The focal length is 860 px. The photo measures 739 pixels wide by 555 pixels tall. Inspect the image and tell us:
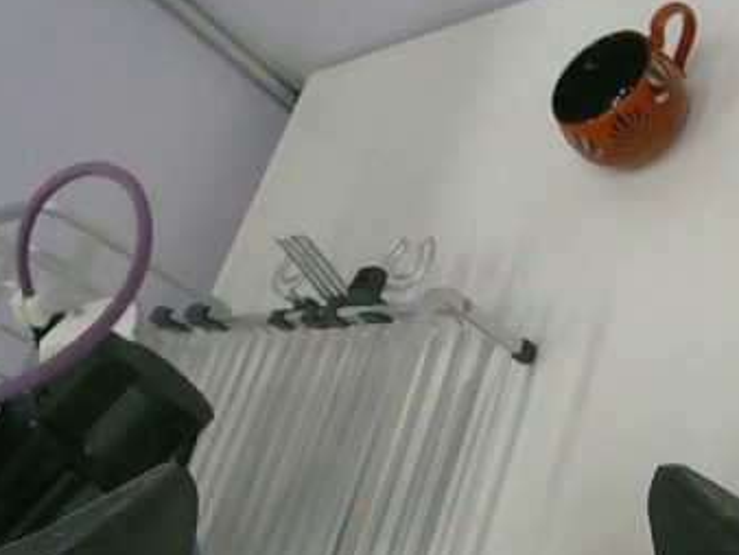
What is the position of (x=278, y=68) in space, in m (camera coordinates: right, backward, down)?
(-0.102, -1.031, -0.239)

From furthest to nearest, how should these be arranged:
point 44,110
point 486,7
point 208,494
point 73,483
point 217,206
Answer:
point 217,206
point 44,110
point 486,7
point 208,494
point 73,483

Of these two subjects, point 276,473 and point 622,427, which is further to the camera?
point 276,473

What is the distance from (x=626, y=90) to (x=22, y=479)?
0.423 meters

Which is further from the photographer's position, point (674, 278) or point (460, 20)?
point (460, 20)

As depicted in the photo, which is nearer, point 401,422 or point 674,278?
point 674,278

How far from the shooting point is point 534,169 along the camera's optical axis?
64.5cm

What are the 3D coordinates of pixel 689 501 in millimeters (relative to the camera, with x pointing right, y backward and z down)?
(48, -122, 34)

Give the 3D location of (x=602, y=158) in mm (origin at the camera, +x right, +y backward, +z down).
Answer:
(152, -558, -77)

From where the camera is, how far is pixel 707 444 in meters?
0.428

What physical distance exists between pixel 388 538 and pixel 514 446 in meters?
0.108

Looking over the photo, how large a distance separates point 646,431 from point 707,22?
0.306 meters

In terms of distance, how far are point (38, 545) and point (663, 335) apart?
0.434 metres

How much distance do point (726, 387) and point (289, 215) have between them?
1.733 ft

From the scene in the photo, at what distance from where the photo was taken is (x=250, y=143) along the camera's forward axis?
1.023 metres

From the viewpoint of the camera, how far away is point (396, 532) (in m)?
0.550

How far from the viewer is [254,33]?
39.08 inches

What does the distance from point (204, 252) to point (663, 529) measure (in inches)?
34.45

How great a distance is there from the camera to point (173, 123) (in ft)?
3.151

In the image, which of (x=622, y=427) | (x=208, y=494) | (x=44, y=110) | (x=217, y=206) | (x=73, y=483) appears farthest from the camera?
(x=217, y=206)

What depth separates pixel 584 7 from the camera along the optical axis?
704mm

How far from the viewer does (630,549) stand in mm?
427

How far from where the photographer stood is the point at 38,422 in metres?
0.388
